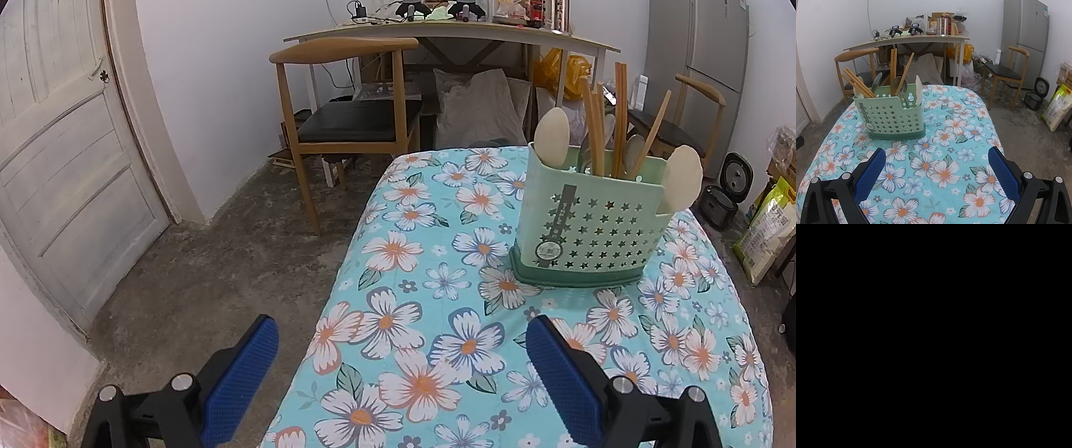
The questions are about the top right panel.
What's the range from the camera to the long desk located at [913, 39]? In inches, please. ~35.7 in
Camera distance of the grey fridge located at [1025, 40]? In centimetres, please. ~126.6 cm
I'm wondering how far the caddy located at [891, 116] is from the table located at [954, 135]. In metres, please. ~0.177 m
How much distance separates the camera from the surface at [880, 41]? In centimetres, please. ~90.4 cm
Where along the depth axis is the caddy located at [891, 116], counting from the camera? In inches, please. ~12.0 in
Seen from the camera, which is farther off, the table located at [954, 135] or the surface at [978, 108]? the surface at [978, 108]
